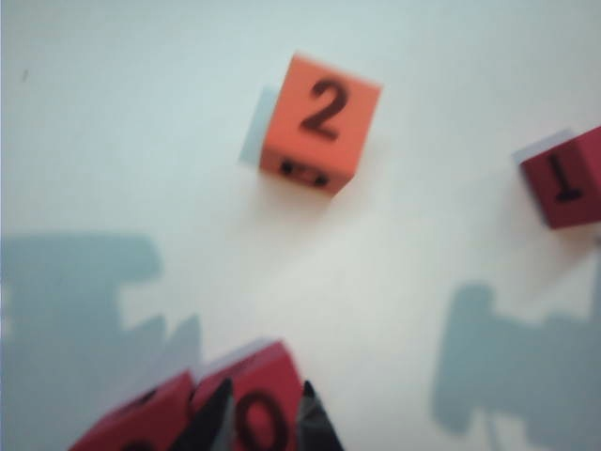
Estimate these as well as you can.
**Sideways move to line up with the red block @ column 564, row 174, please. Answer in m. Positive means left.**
-0.163

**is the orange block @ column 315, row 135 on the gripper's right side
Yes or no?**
yes

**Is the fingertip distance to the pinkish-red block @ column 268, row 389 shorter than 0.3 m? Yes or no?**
yes

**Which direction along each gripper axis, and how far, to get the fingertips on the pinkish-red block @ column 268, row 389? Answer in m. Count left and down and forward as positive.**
0.010, 0.085, 0.074

